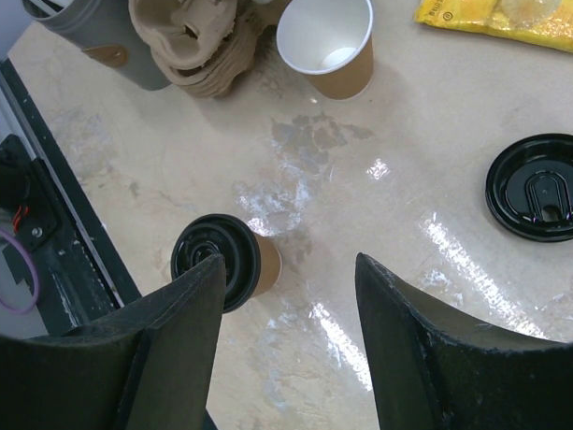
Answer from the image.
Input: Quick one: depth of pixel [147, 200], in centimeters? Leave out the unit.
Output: 48.4
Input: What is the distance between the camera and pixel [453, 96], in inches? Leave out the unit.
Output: 14.2
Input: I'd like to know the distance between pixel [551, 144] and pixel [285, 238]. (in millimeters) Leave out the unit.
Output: 259
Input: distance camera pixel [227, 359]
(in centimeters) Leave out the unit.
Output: 41.0
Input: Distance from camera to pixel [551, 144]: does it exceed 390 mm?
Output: Nope.
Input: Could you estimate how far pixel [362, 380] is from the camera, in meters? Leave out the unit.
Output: 0.354
